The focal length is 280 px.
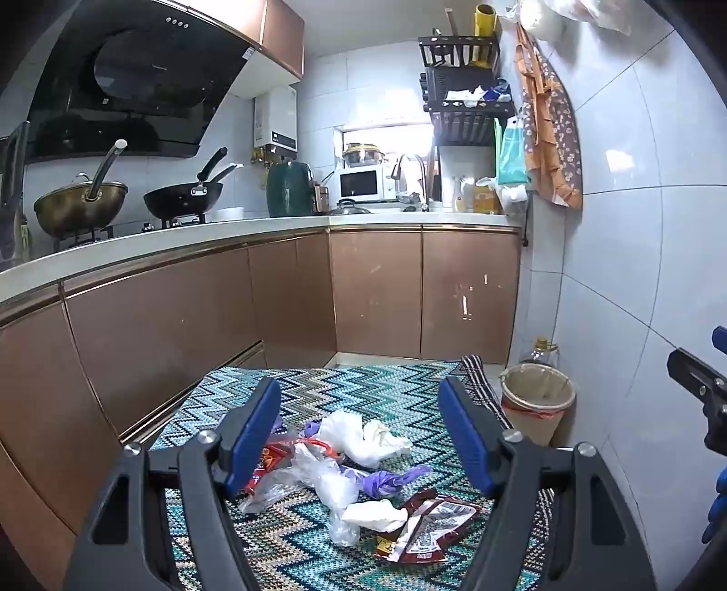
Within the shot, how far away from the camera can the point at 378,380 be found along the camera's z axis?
54.0cm

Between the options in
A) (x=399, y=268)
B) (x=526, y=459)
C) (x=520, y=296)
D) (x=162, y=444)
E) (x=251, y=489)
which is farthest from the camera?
(x=399, y=268)

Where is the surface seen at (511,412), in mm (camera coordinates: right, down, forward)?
(476, 333, 734)

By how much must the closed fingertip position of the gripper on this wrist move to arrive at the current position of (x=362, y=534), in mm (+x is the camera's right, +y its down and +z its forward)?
(4, 215, 99)

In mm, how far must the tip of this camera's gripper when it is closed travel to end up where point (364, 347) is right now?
1345

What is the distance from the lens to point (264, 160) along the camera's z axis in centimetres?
151.9

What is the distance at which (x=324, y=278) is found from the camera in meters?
1.32

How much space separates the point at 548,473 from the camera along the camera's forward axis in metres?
0.06

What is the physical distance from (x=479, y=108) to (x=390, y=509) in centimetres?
135.7

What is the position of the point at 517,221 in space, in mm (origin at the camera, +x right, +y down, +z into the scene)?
(678, -362, 1023)

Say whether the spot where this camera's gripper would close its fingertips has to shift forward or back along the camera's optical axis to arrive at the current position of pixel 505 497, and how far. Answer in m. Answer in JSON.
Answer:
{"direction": "back", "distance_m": 0.080}

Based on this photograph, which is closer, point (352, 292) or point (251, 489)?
point (251, 489)

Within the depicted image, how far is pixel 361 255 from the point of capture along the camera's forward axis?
1318 millimetres

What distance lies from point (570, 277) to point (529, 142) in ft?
1.67

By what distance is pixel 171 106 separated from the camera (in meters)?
0.70

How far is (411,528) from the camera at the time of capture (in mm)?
211

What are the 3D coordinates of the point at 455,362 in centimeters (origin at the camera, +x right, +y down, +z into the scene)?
(20.6, 12.3, 57.0)

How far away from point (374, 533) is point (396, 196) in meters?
1.72

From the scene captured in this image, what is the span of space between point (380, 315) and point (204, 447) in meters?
1.32

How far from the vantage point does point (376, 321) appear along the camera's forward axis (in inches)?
54.91

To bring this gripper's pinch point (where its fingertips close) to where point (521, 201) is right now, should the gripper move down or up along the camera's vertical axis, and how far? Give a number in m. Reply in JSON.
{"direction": "up", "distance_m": 0.399}

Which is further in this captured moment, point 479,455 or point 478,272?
point 478,272

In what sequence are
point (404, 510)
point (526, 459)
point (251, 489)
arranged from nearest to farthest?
point (526, 459)
point (404, 510)
point (251, 489)

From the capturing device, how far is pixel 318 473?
278 mm

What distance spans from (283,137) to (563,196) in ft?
5.30

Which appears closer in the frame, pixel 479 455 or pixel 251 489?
pixel 479 455

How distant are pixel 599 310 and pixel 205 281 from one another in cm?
110.0
